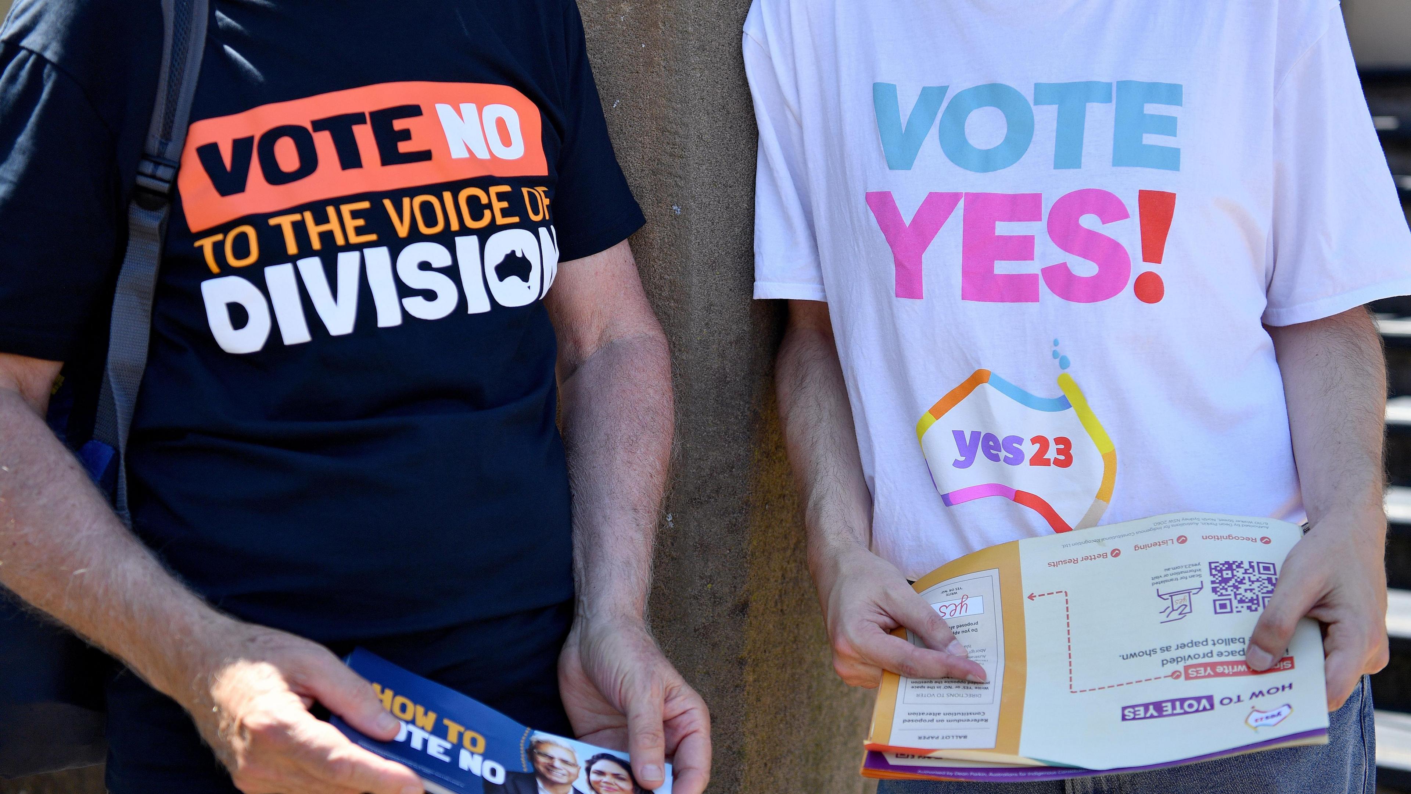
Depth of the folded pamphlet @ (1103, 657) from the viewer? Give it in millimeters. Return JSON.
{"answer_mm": 900}
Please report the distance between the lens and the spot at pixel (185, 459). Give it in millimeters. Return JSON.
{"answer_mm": 885}
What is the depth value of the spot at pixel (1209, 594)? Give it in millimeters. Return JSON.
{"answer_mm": 902}
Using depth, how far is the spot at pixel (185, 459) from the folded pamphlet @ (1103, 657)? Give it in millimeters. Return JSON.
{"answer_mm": 600}
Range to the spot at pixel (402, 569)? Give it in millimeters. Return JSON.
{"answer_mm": 909}
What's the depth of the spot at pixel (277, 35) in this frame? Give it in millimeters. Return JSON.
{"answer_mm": 903}
